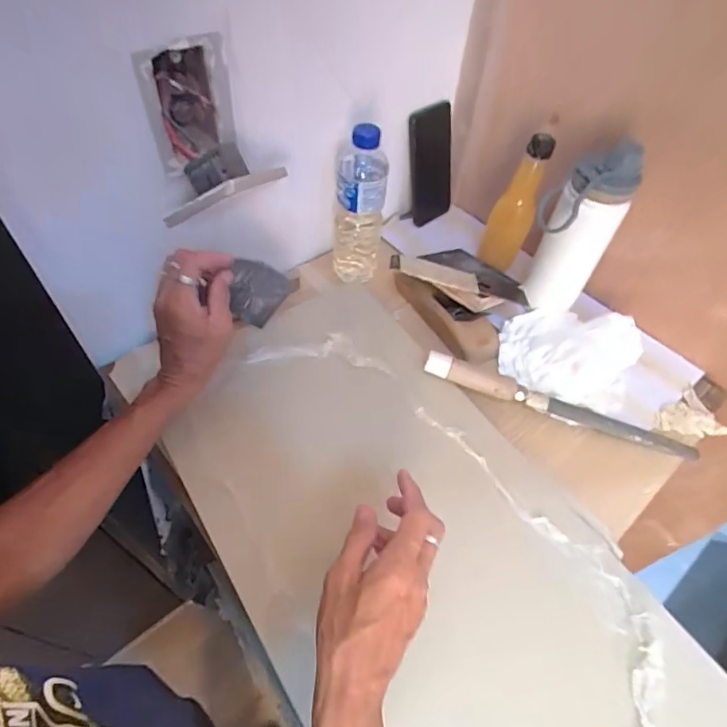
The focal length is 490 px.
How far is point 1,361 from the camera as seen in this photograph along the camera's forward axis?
1.622 ft

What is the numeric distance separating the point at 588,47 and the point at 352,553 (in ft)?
2.371

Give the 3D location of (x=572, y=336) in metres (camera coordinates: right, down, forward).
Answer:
(0.275, -0.035, 0.646)

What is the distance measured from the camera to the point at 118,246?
0.570 metres

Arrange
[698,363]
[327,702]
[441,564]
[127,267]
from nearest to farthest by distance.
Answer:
[327,702]
[441,564]
[127,267]
[698,363]

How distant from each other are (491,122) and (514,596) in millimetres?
662

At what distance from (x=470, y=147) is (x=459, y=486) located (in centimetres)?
58.0

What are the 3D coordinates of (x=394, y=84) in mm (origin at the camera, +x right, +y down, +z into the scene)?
(44, -392, 691)

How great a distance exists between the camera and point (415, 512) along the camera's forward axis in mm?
372

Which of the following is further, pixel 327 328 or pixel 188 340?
pixel 327 328

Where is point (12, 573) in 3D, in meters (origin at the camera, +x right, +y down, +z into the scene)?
(-0.282, 0.169, 0.395)

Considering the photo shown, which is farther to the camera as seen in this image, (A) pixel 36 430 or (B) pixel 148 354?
(B) pixel 148 354

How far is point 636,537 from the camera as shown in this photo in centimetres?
90.9

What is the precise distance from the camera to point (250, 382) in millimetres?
580

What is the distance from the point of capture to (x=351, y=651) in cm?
31.6

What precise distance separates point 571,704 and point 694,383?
42.7 centimetres

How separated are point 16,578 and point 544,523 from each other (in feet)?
1.529

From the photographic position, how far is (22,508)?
1.338 ft

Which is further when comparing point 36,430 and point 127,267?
point 127,267

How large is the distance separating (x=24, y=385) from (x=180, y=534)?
57.5 centimetres

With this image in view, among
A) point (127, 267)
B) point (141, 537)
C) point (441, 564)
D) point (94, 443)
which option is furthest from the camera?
point (141, 537)

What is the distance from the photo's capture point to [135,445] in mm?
465

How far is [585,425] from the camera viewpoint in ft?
1.902
